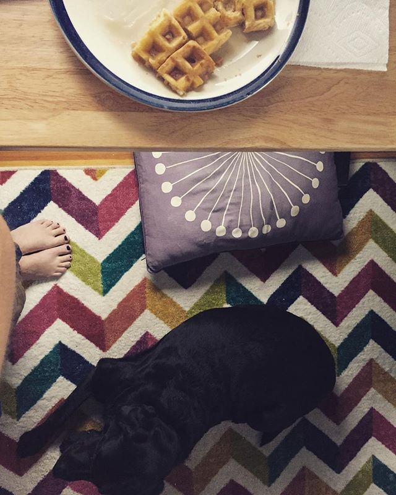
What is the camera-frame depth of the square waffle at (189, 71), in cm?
63.6
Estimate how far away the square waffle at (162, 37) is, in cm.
63.4
